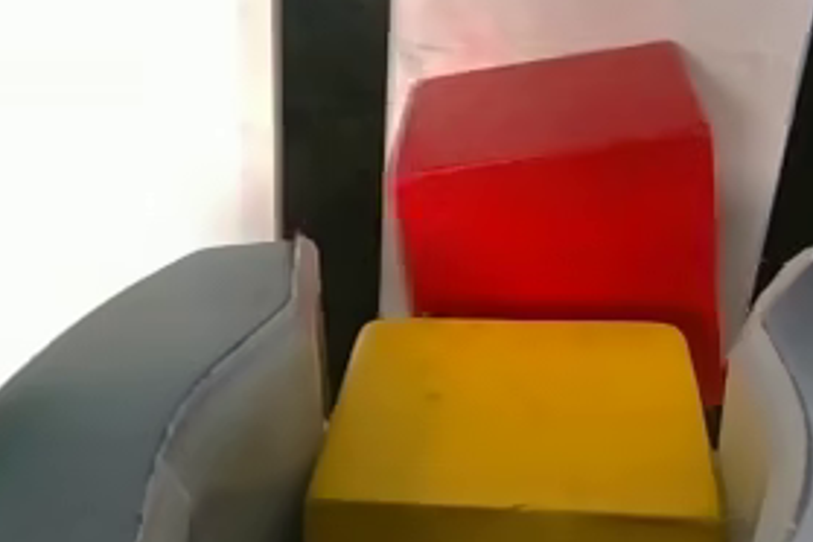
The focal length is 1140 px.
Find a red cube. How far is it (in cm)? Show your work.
Pixel: (552, 182)
Opposite edges: (401, 233), (716, 221)
Size in pixels = sqrt((716 - 401)^2 + (233 - 221)^2) = 315 px
Actual size: about 3.9 cm
Depth = focal length * actual size / size in pixels = 1140 * 3.9 / 315 = 14.1 cm
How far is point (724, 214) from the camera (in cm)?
18.1
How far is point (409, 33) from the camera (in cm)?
17.4
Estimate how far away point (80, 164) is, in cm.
19.4
